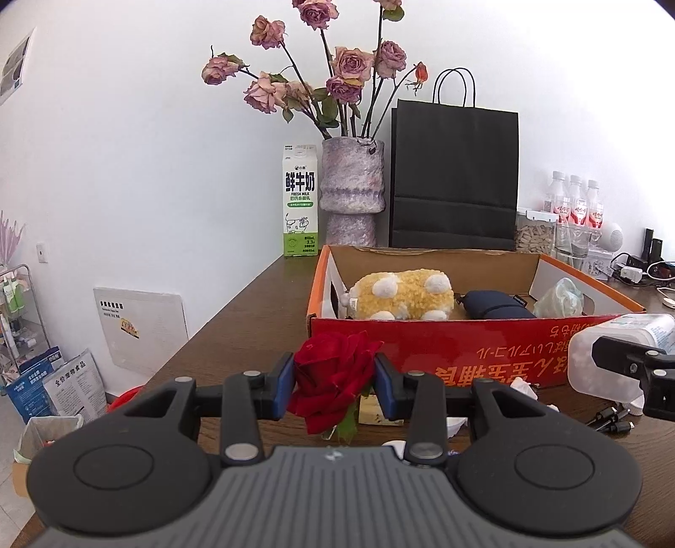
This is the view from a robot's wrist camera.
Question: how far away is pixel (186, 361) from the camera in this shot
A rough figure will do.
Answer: 27 cm

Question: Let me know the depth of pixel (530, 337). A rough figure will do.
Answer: 20 cm

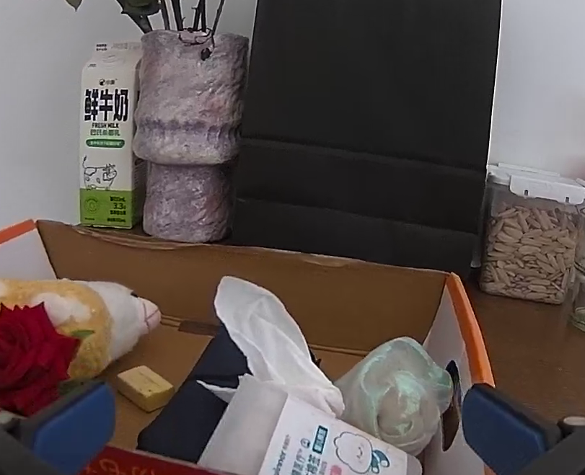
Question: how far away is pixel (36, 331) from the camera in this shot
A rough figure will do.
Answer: 23 cm

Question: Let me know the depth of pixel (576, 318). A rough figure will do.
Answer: 46 cm

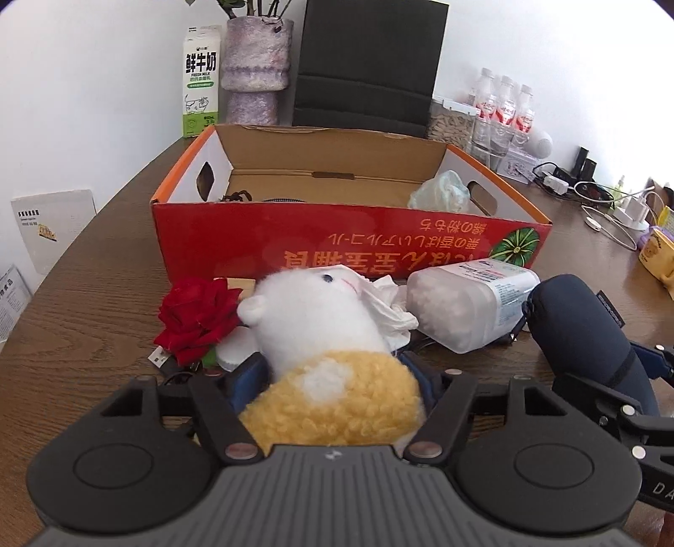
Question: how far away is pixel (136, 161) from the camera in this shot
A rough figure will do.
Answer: 64 cm

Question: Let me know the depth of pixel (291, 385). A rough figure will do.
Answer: 10 cm

